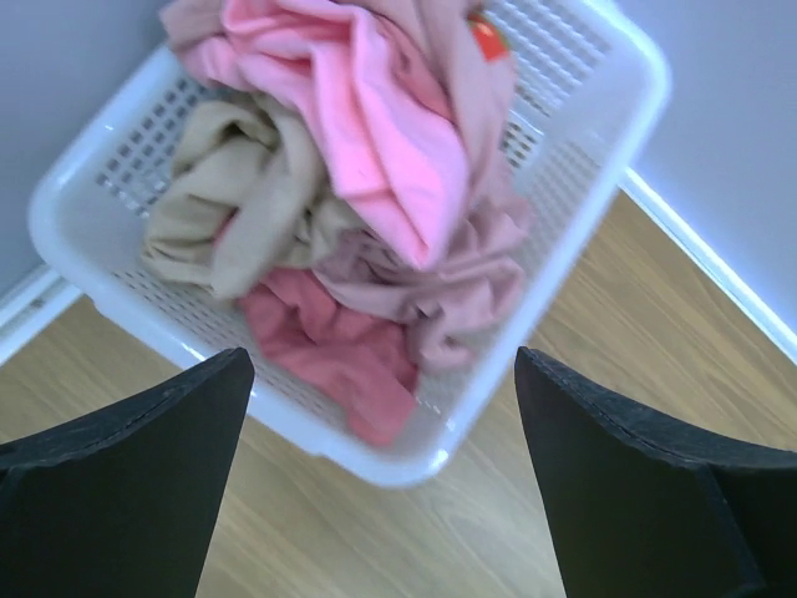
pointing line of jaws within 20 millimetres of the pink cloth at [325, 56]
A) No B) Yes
A
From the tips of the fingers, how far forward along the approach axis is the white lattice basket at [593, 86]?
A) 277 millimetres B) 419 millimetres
A
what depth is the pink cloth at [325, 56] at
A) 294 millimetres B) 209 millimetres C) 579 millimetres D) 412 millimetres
B
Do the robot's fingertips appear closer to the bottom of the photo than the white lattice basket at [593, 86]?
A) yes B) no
A
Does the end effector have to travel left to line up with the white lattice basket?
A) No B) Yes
A
